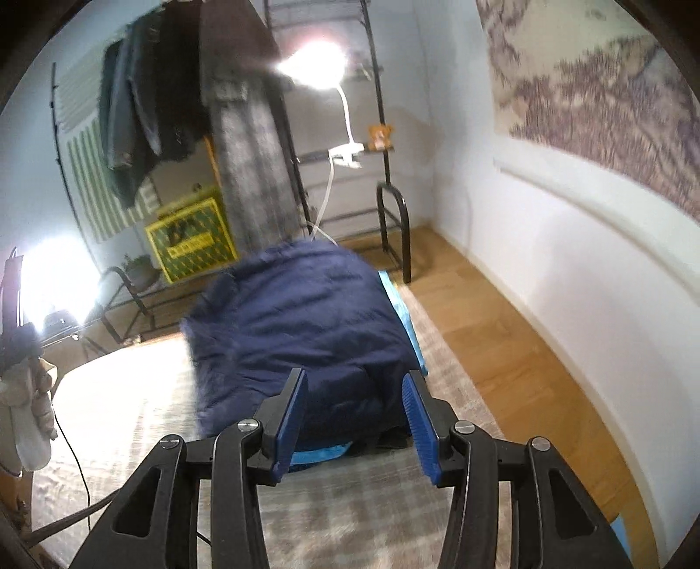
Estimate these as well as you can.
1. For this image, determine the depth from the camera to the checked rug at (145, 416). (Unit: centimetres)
36.0 centimetres
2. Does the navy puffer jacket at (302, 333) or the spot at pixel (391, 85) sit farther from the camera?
the spot at pixel (391, 85)
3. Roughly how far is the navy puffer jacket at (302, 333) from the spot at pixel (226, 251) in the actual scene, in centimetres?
79.0 centimetres
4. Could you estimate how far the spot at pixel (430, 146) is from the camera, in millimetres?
1241 millimetres
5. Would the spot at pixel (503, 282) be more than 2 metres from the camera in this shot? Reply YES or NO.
NO
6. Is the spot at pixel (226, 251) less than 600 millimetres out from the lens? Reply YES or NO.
NO
